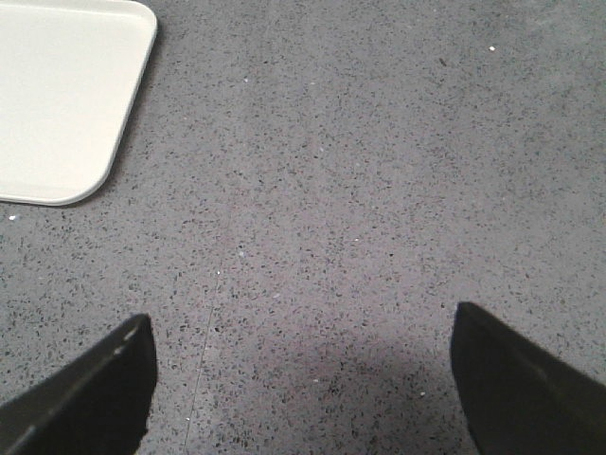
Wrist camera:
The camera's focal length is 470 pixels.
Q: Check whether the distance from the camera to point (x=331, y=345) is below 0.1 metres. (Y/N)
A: N
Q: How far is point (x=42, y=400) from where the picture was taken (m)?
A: 0.078 metres
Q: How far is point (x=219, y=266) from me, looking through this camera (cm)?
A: 32.4 centimetres
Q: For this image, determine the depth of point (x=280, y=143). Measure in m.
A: 0.378 metres
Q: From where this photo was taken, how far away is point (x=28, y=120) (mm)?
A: 379 millimetres
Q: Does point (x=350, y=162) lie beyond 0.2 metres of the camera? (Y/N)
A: Y
